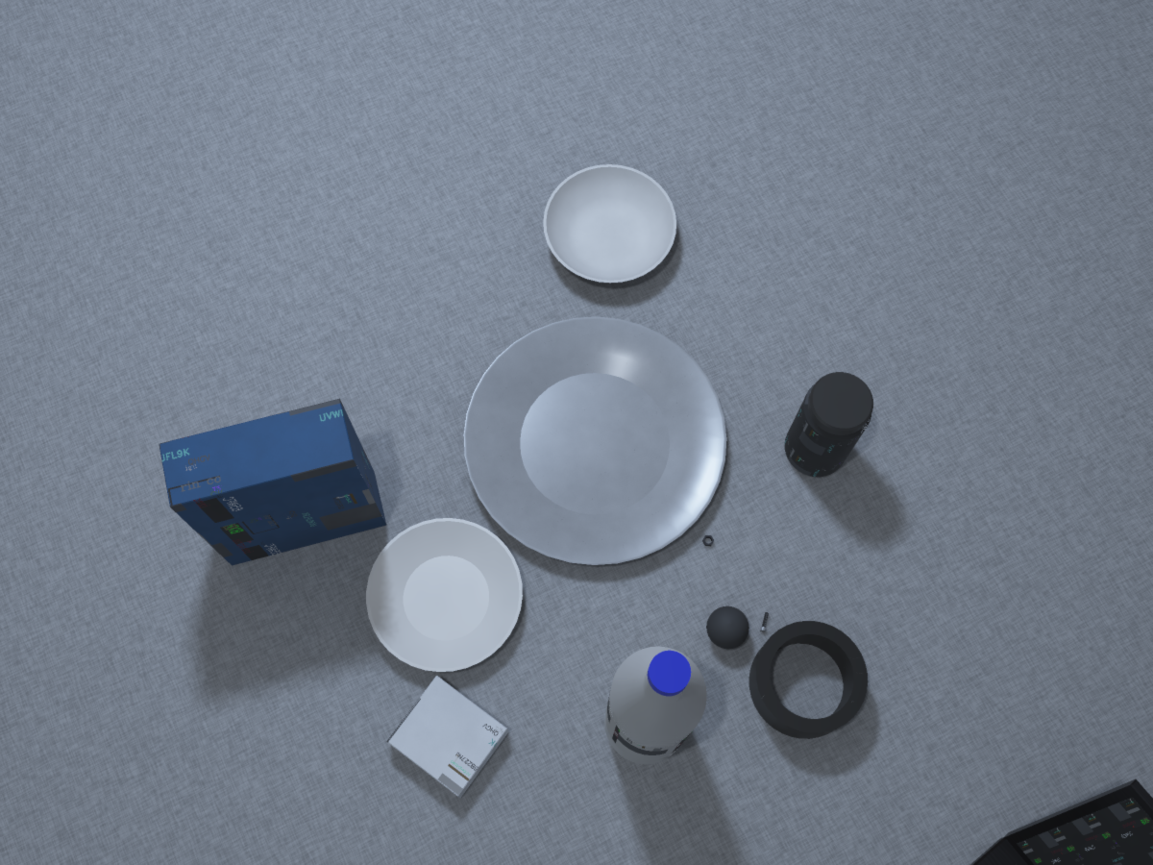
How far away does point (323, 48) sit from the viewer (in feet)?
4.68

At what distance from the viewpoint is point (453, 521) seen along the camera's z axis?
1.22 meters

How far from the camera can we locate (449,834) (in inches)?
45.15

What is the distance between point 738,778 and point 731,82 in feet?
2.46

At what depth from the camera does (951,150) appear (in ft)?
4.55

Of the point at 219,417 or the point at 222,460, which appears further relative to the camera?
the point at 219,417

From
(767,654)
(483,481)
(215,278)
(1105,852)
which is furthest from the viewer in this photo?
(215,278)

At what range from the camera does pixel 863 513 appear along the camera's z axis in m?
1.25

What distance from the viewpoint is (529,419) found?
4.187 ft

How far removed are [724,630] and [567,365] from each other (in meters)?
0.31

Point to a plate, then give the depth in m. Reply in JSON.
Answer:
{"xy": [595, 440], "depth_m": 1.269}

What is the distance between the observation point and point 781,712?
3.733 feet

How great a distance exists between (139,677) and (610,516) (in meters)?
0.47

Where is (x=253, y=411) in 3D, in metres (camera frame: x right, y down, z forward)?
(-0.326, -0.021, 1.281)

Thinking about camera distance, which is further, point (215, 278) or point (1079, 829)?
point (215, 278)

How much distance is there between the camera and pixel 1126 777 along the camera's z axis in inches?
45.97

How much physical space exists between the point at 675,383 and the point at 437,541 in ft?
0.94

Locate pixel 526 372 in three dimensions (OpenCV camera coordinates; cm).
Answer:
(-5.1, -6.1, 128.5)
